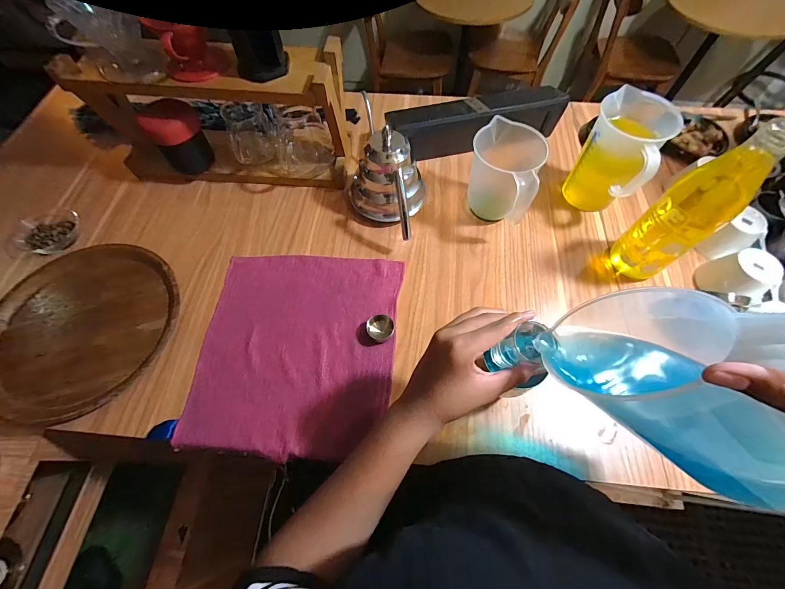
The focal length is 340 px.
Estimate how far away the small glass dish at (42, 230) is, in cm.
59.8
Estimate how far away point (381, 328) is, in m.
0.512
